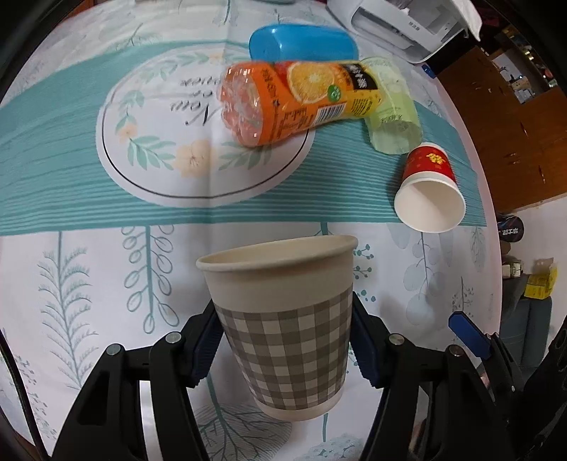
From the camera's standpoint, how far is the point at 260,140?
13.0 centimetres

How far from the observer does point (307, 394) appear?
0.250 feet

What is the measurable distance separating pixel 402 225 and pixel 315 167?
10.5cm

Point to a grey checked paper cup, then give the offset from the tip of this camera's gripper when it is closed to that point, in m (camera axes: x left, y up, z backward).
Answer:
[284,330], offset (-0.001, 0.005, 0.061)

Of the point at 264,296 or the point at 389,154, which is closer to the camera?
the point at 264,296

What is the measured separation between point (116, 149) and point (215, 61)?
13.4 centimetres

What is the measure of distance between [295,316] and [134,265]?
0.111 meters

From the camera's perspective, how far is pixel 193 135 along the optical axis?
14.2 cm

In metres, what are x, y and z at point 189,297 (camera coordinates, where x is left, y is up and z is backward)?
(0.058, -0.036, -0.125)

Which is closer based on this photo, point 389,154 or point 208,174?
point 208,174

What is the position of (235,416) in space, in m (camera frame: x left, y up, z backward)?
(0.033, -0.126, -0.117)

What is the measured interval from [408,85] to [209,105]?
0.371 metres

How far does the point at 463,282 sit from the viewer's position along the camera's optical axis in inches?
8.94

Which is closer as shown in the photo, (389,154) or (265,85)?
(265,85)

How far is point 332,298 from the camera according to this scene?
2.86 inches

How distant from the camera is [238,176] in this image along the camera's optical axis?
149 millimetres

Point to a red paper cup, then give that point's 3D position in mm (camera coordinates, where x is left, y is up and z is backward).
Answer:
(429,192), at (-134, 44, -162)

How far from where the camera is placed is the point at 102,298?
0.105 m

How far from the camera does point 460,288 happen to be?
0.221m
